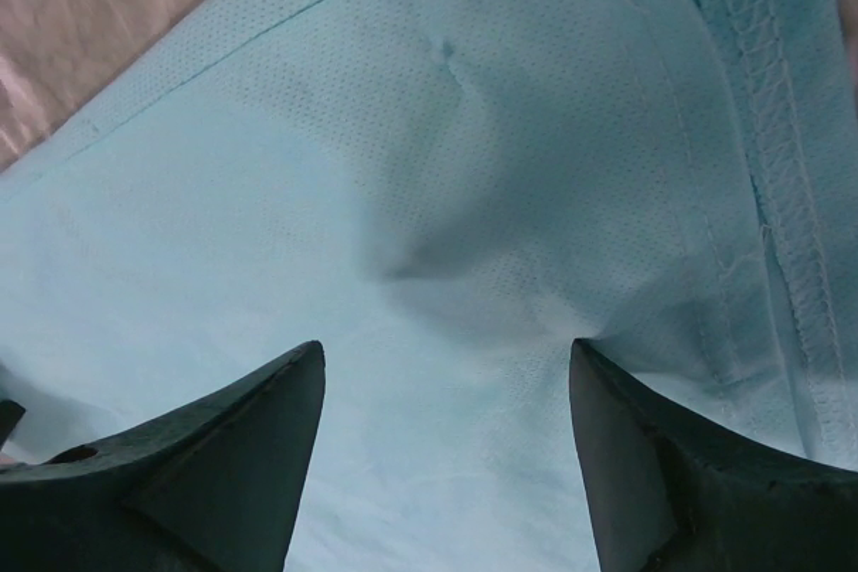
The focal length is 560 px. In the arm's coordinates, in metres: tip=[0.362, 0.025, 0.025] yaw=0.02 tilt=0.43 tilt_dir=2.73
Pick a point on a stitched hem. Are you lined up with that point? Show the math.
Stitched hem: pixel (772, 162)
Going straight down, the gripper lands at: (461, 327)
Error right in the image ≈ 0.061 m
Error up in the image ≈ 0.062 m
Image right, in the arm's axes = (cos(yaw), sin(yaw)) = (cos(0.02), sin(0.02)) = (1.000, 0.020)
Image up, in the arm's axes = (-sin(yaw), cos(yaw)) = (-0.020, 1.000)
Move = error right × image right + error up × image up = 0.061 × (1.000, 0.020) + 0.062 × (-0.020, 1.000) = (0.060, 0.063) m
New position = tip + move = (0.362, 0.025) + (0.060, 0.063) = (0.422, 0.088) m
Length of the move = √(0.060² + 0.063²) = 0.087 m
Lined up (within 0.02 m)? 0.087 ≥ 0.02, so no
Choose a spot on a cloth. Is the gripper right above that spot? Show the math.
Cloth: pixel (453, 204)
Going straight down, the gripper lands at: (461, 327)
Error right in the image ≈ -0.001 m
Error up in the image ≈ 0.040 m
Image right, in the arm's axes = (cos(yaw), sin(yaw)) = (cos(0.02), sin(0.02)) = (1.000, 0.020)
Image up, in the arm's axes = (-sin(yaw), cos(yaw)) = (-0.020, 1.000)
Move = error right × image right + error up × image up = -0.001 × (1.000, 0.020) + 0.040 × (-0.020, 1.000) = (-0.002, 0.040) m
New position = tip + move = (0.362, 0.025) + (-0.002, 0.040) = (0.360, 0.065) m
Length of the move = √((-0.002)² + 0.040²) = 0.040 m
Lined up (within 0.02 m)? 0.040 ≥ 0.02, so no
